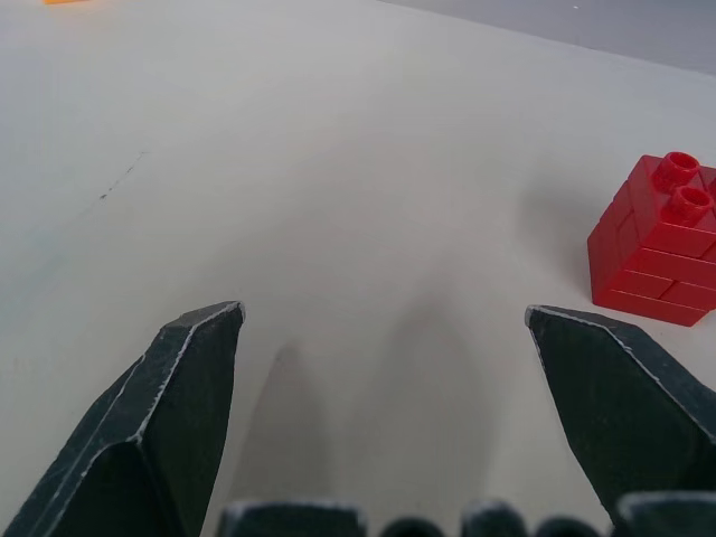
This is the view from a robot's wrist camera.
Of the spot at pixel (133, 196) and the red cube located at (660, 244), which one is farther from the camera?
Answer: spot at pixel (133, 196)
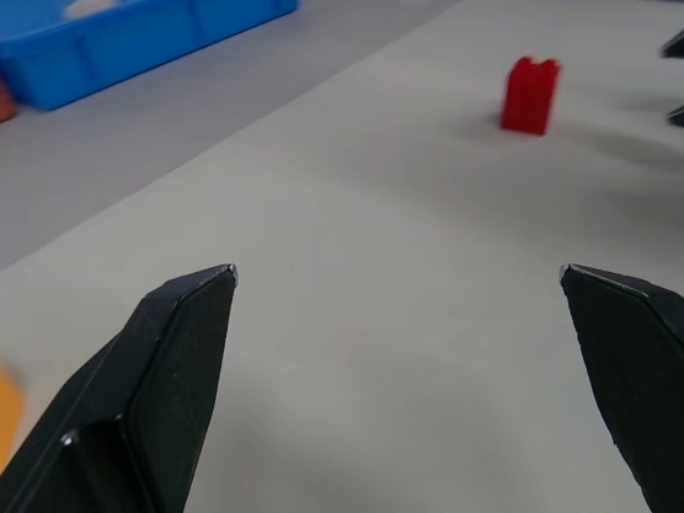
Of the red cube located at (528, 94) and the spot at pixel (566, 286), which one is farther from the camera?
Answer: red cube located at (528, 94)
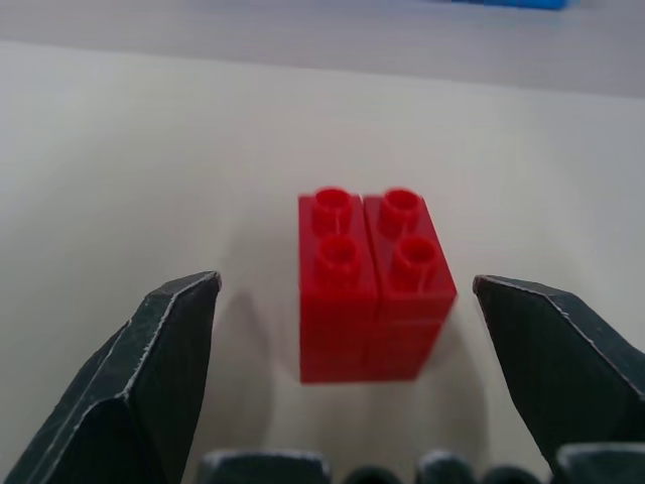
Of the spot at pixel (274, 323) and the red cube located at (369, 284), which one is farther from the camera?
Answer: spot at pixel (274, 323)
